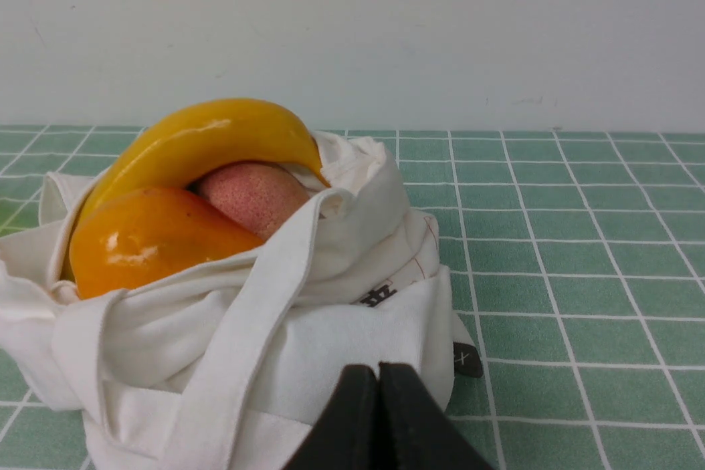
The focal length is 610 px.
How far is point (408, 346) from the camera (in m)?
0.242
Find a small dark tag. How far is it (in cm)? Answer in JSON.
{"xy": [467, 358], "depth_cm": 32.5}
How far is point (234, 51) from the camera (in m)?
0.535
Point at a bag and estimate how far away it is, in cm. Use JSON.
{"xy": [184, 335], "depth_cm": 25.3}
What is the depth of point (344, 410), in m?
0.095
